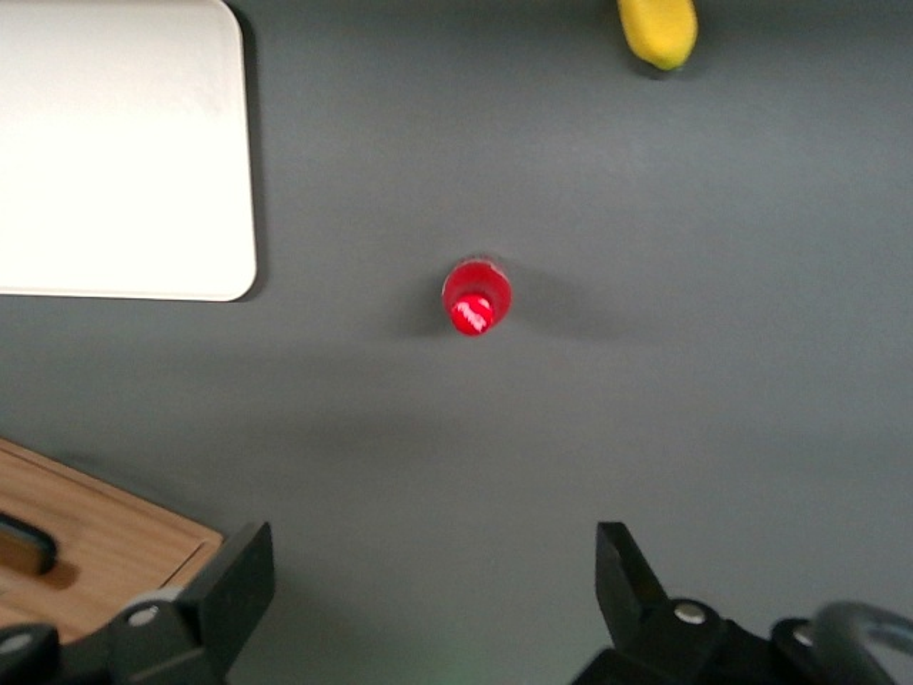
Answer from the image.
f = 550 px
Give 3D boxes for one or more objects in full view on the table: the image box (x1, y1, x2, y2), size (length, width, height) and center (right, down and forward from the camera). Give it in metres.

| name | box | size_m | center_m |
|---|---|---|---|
| red bottle | [442, 257, 512, 337] | [0.043, 0.038, 0.191] | [0.017, -0.046, 0.424] |

